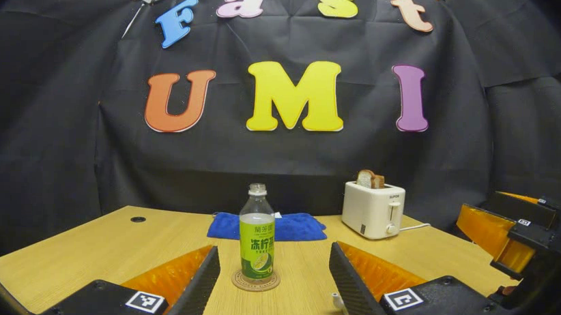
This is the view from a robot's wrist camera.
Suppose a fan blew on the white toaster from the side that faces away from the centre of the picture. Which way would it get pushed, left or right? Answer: left
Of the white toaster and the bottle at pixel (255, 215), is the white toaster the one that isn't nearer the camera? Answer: yes
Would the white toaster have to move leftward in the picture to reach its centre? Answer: yes
